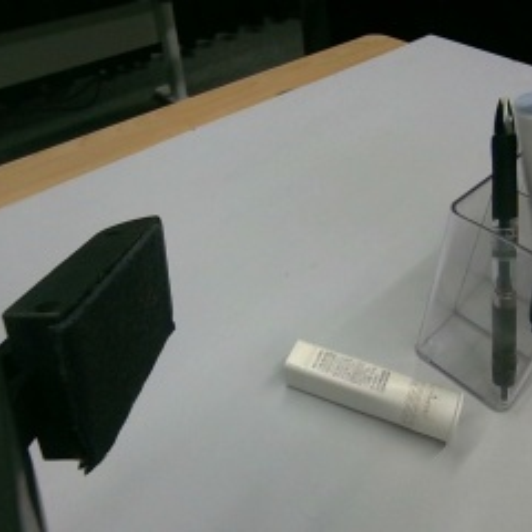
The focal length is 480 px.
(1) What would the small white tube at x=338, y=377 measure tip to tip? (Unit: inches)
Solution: 3.4 in or so.
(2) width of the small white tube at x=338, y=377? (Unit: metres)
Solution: About 0.024 m across.
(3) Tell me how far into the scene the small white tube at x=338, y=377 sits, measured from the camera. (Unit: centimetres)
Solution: Roughly 23.8 cm.
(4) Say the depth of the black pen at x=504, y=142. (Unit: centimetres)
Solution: Its depth is about 21.4 cm.
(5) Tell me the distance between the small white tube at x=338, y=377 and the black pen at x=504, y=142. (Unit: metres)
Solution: ~0.135 m
